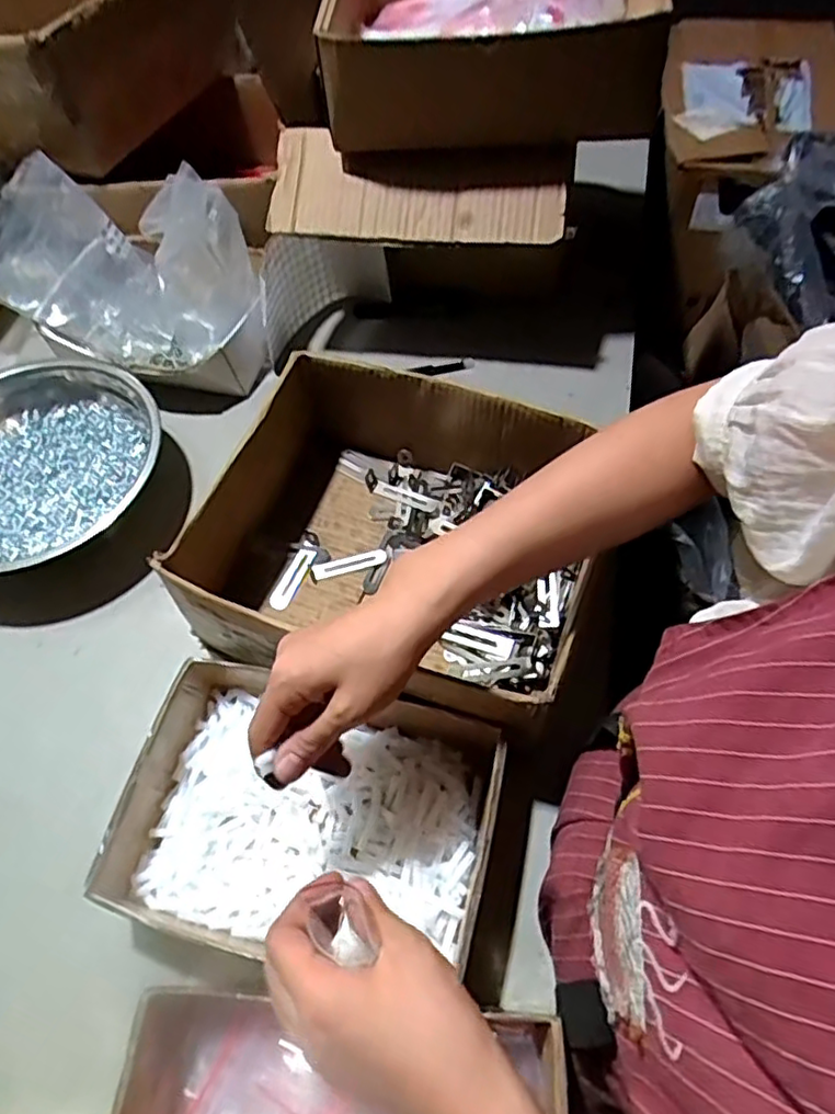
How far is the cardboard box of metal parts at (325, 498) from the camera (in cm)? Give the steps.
Edge pixels: (151, 558), (569, 657)
Real size ≈ 36.3 cm
Apparent size = √((569 − 151)² + (657 − 558)²) = 430 px
Focal length ≈ 690 px
Distance = focal length × real size ÷ apparent size = 690 × 36.3 ÷ 430 = 58.2 cm
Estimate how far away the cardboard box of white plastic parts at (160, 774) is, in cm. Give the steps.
Edge pixels: (124, 784), (486, 867)
Real size ≈ 26.6 cm
Apparent size = √((486 − 124)² + (867 − 784)²) = 371 px
Distance = focal length × real size ÷ apparent size = 690 × 26.6 ÷ 371 = 49.5 cm
